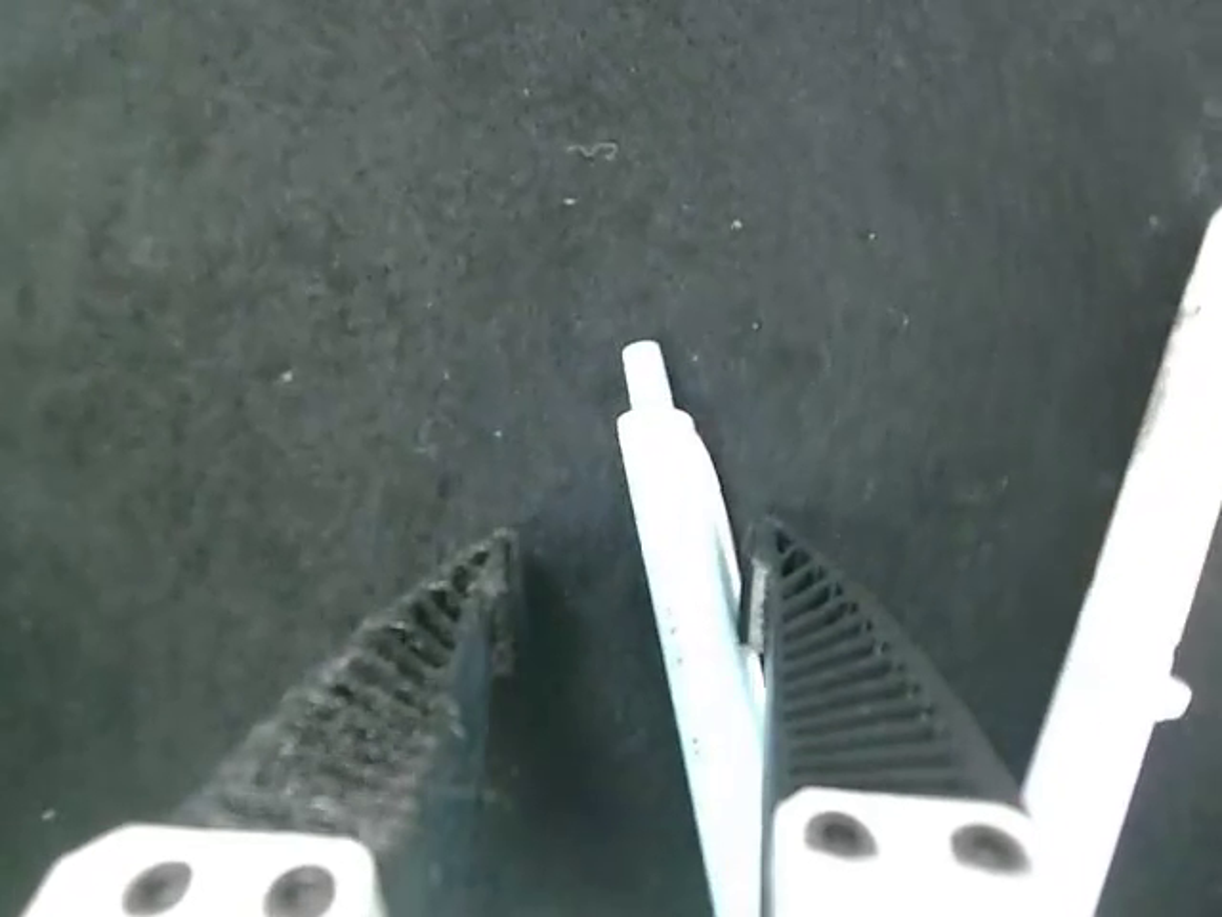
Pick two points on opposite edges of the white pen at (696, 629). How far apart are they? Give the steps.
Physical size ≈ 1.2 cm
Opposite edges: (660, 637), (738, 621)
Size in pixels = √((738 − 660)² + (637 − 621)²) = 80 px
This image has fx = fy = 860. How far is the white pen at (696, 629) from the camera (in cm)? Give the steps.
Depth = focal length × physical size / size in pixels = 860 × 1.2 / 80 = 12.9 cm
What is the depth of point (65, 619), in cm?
12.2
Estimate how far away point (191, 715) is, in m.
0.122
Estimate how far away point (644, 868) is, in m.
0.125
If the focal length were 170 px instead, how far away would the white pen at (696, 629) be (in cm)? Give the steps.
Depth = focal length × physical size / size in pixels = 170 × 1.2 / 80 = 2.5 cm
